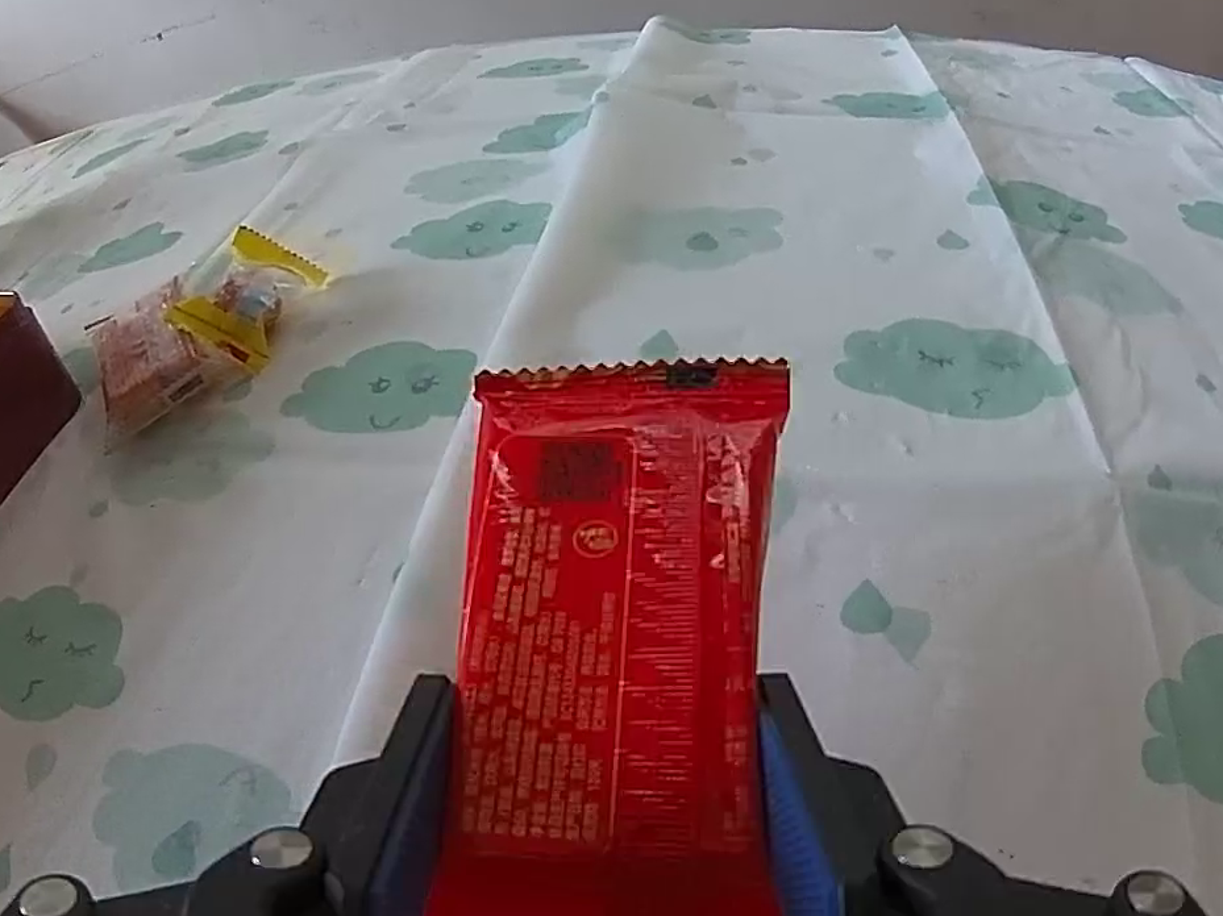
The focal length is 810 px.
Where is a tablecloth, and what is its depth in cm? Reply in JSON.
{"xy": [1073, 491], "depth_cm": 18.0}
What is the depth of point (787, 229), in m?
0.28
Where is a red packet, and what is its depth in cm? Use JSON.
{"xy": [620, 623], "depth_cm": 11.8}
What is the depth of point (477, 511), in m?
0.14
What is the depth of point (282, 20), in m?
1.12
